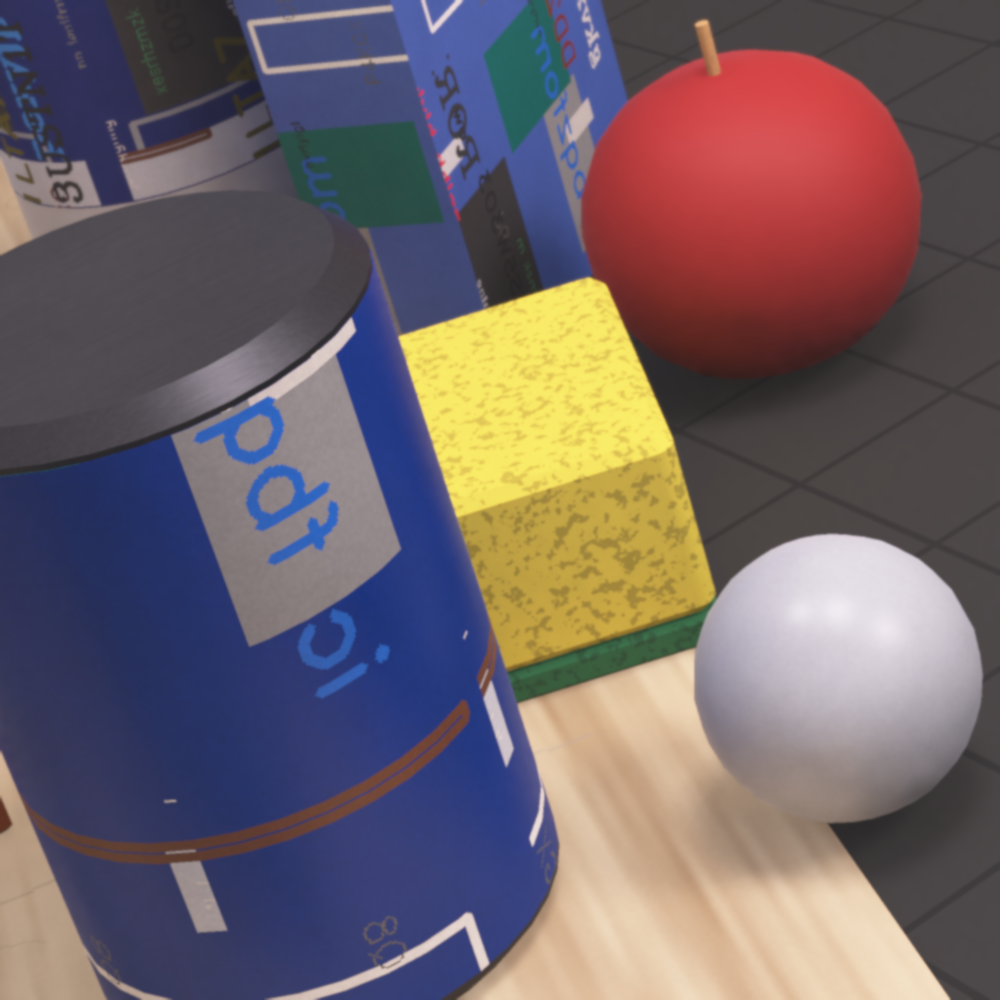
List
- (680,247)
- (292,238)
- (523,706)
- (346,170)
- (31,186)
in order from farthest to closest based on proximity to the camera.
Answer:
1. (31,186)
2. (346,170)
3. (680,247)
4. (523,706)
5. (292,238)

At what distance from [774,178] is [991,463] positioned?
0.065m

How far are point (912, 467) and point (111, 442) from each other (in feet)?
0.653

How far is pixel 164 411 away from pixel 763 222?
0.618 ft

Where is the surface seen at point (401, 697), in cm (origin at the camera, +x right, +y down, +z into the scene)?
(-1.4, 2.7, 43.3)

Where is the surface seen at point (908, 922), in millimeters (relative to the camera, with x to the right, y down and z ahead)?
(59, 61, 448)

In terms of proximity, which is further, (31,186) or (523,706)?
(31,186)

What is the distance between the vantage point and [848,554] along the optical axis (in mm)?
454

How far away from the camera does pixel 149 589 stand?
1.348 ft

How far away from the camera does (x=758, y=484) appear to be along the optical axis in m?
0.566

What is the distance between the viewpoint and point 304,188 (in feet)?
2.009

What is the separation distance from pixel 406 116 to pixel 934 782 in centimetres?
19.6

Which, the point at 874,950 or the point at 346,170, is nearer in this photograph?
the point at 874,950

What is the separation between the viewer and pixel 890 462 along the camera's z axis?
56.0 centimetres

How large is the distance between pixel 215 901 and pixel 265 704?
3.3 cm

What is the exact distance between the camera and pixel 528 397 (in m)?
0.528

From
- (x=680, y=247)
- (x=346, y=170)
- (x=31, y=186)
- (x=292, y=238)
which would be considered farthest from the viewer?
(x=31, y=186)

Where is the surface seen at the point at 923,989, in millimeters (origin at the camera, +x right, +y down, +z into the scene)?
(59, 68, 432)

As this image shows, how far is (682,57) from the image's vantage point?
75.2 centimetres

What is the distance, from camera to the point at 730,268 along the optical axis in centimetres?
56.5

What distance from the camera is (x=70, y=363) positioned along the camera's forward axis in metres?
0.417

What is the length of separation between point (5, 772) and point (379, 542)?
14.8 cm
